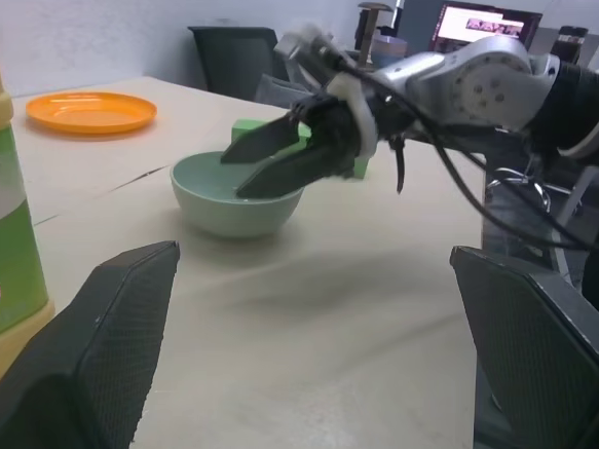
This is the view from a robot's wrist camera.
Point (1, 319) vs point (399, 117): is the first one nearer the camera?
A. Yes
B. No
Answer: A. Yes
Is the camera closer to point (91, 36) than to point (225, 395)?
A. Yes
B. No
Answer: B. No
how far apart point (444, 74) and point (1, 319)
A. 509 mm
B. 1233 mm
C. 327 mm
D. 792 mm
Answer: C. 327 mm
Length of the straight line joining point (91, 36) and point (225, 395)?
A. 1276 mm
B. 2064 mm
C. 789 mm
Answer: C. 789 mm
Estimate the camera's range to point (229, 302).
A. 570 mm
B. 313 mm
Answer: B. 313 mm
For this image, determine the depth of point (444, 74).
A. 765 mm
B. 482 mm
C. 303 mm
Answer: C. 303 mm
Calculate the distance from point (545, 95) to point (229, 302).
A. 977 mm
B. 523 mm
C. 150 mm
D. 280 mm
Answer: D. 280 mm
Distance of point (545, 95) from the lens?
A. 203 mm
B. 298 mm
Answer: B. 298 mm
